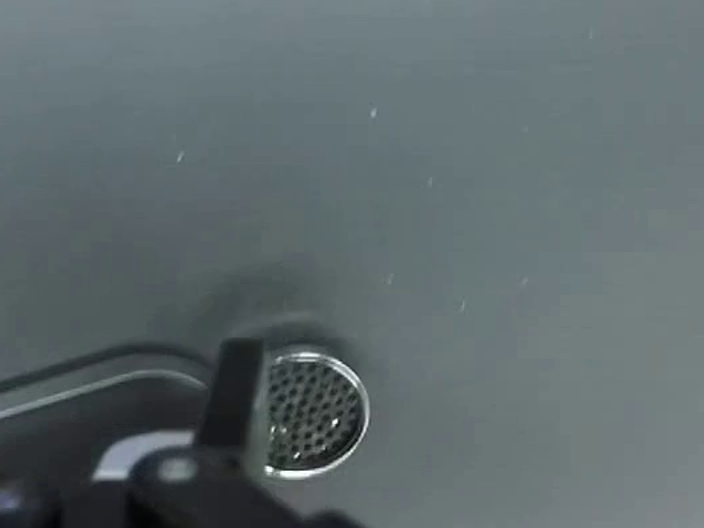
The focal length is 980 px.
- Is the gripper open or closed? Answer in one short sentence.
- I can't tell, because too little of the gripper is clearly in view.
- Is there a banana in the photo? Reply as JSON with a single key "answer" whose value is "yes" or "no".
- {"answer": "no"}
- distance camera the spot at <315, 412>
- It's 63.6 centimeters away.
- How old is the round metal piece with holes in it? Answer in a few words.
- Can't tell from the photo.
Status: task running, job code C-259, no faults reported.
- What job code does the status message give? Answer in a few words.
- C-259
